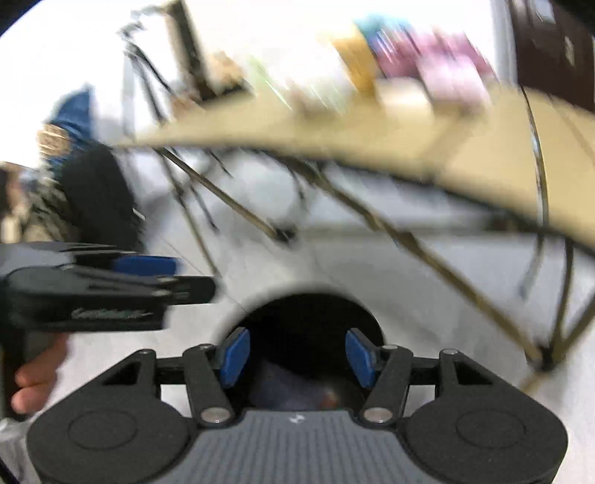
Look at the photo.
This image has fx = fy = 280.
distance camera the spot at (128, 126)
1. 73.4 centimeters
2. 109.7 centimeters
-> 2
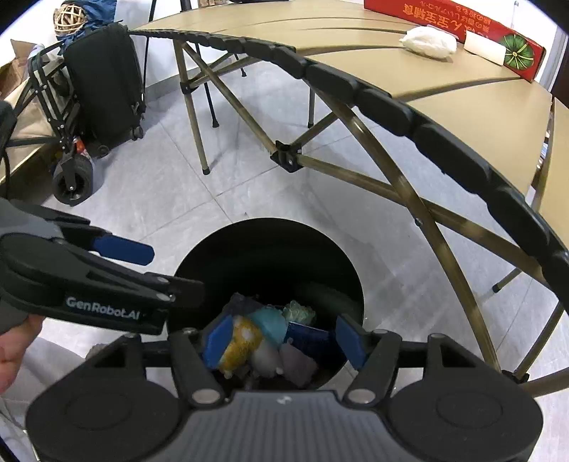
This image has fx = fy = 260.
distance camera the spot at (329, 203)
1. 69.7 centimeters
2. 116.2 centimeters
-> 1
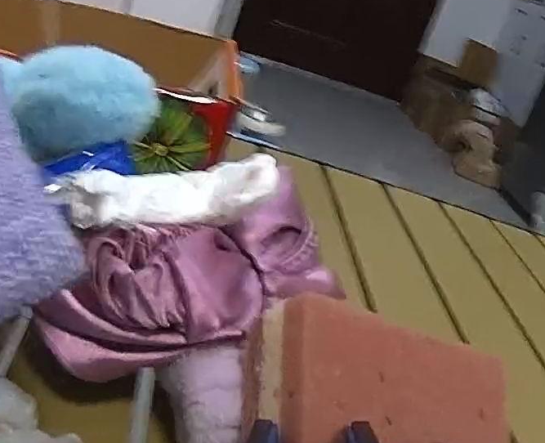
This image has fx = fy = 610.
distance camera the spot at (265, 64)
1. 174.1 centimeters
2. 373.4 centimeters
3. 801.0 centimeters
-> 2
